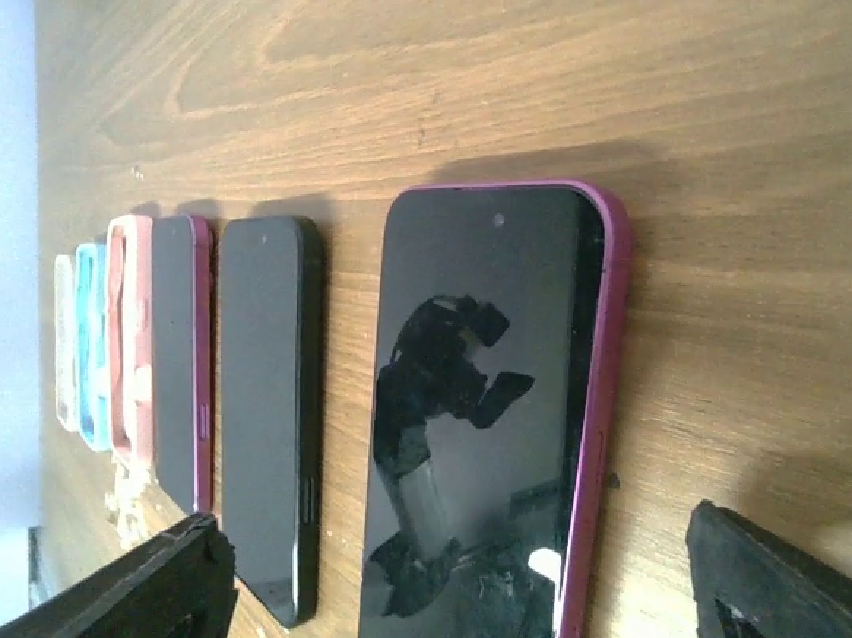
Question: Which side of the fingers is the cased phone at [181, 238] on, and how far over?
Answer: 13.0 cm to the left

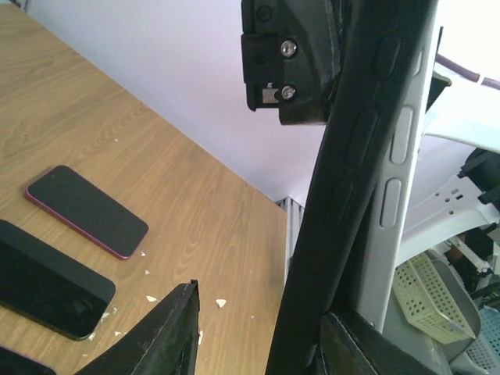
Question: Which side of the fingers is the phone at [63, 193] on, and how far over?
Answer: 23.4 cm to the left

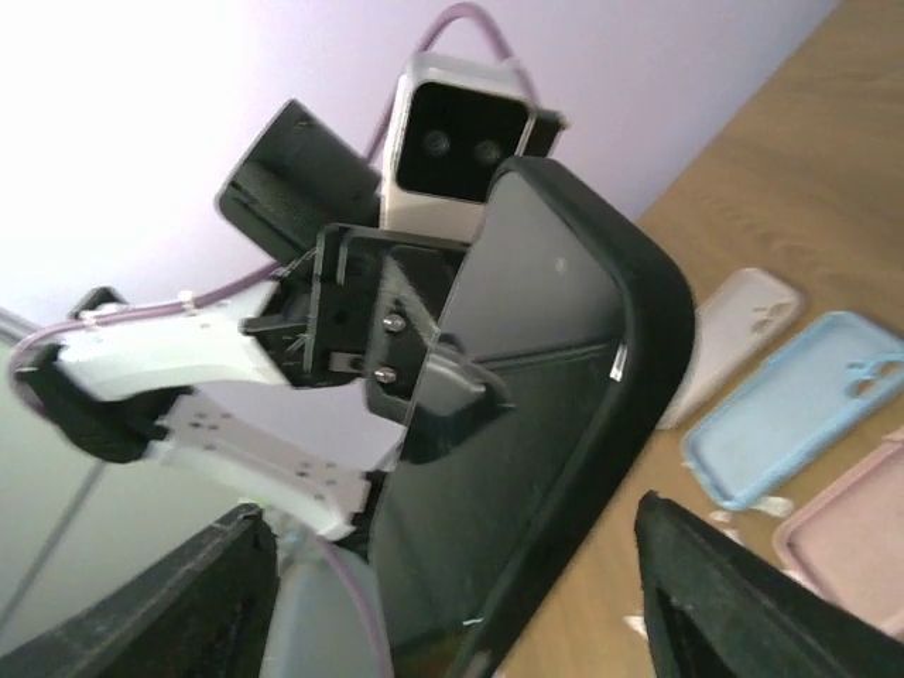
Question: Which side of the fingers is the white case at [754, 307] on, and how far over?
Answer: 24.8 cm to the right

